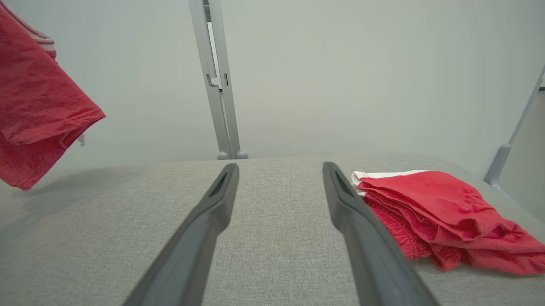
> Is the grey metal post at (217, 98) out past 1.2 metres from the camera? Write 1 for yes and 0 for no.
0
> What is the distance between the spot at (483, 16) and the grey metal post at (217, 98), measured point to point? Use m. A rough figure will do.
0.79
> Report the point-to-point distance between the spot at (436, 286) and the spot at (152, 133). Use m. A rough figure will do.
0.80
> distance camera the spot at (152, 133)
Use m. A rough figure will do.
0.72
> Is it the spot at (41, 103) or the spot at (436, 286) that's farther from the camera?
spot at (41, 103)
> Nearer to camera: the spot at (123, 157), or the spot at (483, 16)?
spot at (483, 16)
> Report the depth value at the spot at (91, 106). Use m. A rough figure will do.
0.34
